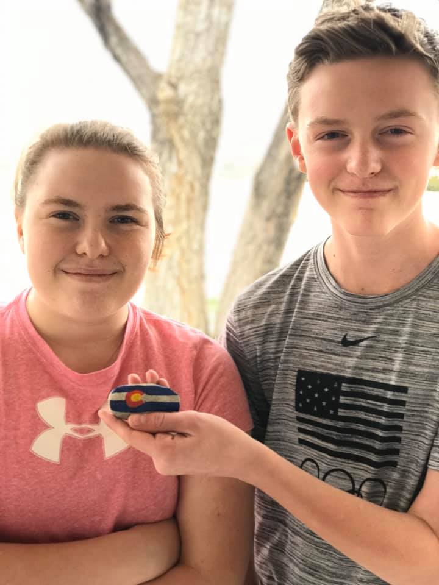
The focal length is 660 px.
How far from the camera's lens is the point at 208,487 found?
129 centimetres

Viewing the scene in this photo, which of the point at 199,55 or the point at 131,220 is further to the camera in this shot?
the point at 199,55

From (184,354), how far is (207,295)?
1.35m

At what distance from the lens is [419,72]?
1180 mm

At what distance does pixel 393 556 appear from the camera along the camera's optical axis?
3.70ft

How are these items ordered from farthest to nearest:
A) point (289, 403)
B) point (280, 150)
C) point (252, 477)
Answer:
point (280, 150), point (289, 403), point (252, 477)

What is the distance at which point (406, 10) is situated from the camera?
126 cm

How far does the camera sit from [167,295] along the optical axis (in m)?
2.57

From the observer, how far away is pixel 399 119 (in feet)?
3.83

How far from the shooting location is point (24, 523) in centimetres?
123

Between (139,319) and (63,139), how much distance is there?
0.40 meters

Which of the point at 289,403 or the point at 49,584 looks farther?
the point at 289,403

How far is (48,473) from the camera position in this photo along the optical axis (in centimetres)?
122

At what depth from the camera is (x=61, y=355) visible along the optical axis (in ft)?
4.30

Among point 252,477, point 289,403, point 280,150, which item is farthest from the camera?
point 280,150

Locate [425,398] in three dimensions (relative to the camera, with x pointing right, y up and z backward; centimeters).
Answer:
(38, -20, -121)

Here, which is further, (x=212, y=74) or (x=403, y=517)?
(x=212, y=74)

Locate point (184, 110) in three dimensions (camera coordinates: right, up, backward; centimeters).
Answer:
(-13, 68, -247)

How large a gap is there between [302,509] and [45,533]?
0.49m

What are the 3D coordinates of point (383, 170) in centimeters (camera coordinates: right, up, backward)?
(29, 22, -118)

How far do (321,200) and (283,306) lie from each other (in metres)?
0.28

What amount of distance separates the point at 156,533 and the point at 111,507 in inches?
4.0

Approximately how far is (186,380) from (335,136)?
549 mm
